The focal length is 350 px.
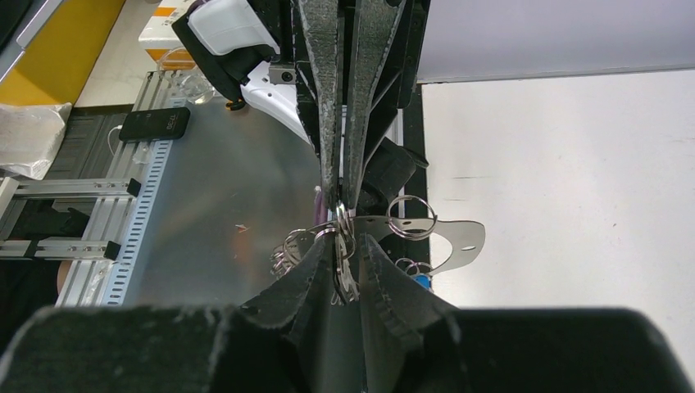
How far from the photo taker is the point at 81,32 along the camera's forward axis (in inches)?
77.32

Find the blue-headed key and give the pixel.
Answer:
[420,281]

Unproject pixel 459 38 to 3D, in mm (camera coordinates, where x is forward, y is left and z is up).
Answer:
(648, -205, 296)

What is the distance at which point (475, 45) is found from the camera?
0.656 metres

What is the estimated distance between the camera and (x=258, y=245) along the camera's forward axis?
58.9cm

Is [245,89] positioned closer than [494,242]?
Yes

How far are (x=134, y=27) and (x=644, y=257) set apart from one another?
265.0 cm

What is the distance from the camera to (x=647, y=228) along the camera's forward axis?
51.3 cm

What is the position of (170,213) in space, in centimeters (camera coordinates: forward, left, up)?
(64.1, 32.4, -2.5)

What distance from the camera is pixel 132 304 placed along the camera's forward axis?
0.575m

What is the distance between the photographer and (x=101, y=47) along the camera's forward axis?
2.092 metres

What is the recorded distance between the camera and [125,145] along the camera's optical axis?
2.385 feet

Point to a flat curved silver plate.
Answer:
[462,237]

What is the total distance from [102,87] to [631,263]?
7.878ft

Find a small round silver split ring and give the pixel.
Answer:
[410,214]

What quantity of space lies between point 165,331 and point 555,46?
787 mm

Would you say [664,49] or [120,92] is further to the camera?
[120,92]

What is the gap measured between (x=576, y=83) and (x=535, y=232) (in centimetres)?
31.5

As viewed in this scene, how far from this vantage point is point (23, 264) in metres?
0.697
